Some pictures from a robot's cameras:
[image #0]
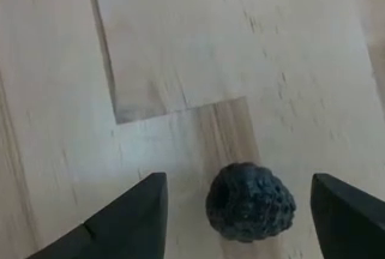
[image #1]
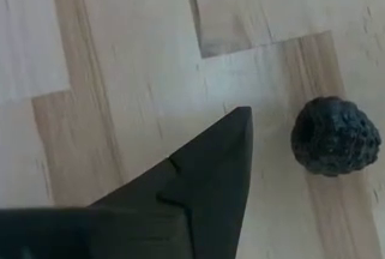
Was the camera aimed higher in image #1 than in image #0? no
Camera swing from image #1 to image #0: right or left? right
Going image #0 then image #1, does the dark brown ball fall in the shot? no
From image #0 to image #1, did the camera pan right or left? left
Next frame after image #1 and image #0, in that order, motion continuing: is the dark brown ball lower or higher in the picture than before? lower
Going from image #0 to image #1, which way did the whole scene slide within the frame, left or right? right
